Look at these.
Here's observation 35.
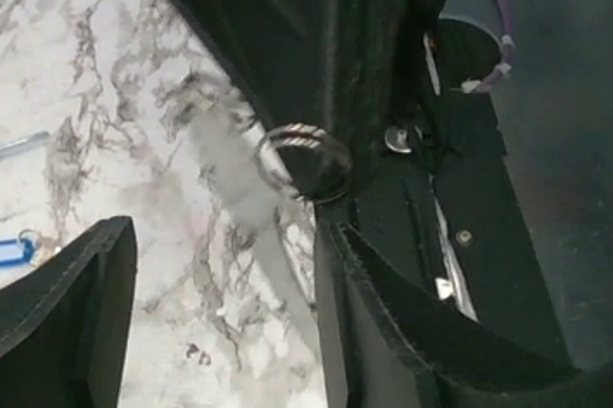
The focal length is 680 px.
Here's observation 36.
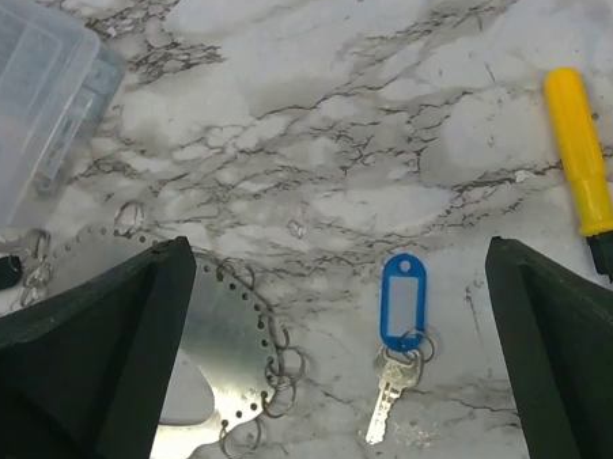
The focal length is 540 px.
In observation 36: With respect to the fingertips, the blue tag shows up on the right side of the frame.
